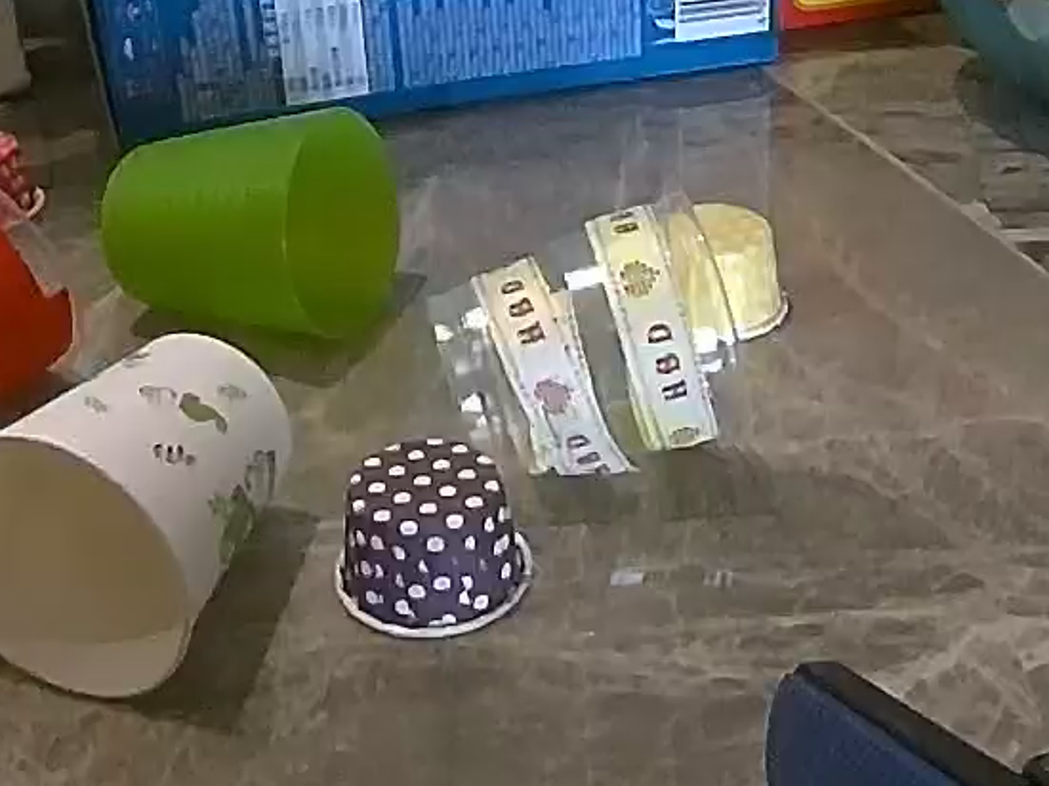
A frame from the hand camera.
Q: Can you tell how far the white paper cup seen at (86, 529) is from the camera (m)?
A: about 0.310 metres
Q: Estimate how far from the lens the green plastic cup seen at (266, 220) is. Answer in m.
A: about 0.429 metres
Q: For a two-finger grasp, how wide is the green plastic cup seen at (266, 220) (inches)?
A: about 2.5 inches
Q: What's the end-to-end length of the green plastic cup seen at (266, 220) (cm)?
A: about 9.8 centimetres
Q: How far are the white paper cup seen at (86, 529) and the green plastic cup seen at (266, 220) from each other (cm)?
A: about 14.6 centimetres
